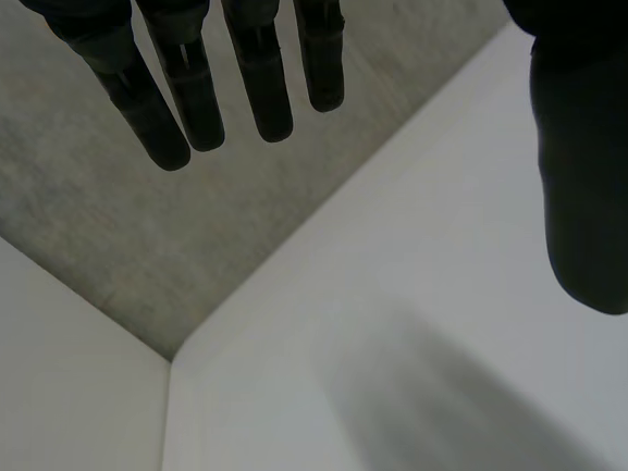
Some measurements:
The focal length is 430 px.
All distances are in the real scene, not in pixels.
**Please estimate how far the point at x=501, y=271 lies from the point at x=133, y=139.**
Approx. 0.53 m

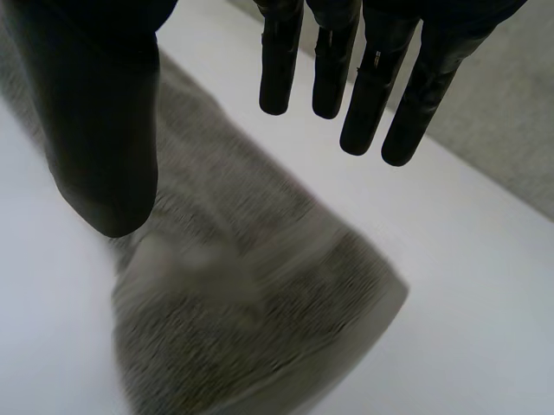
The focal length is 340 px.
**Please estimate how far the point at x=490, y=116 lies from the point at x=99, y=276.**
Approx. 0.61 m

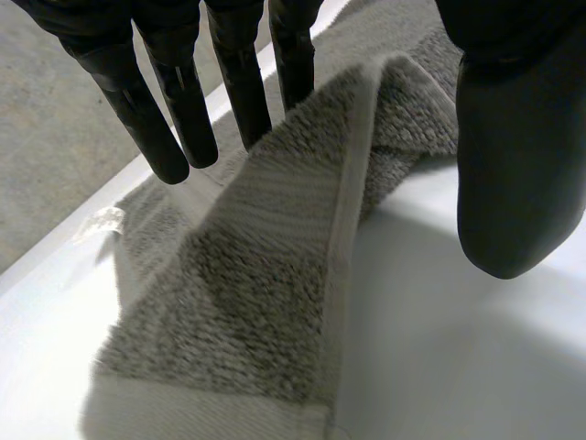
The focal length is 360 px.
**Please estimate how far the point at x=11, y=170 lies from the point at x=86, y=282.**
Approx. 0.36 m

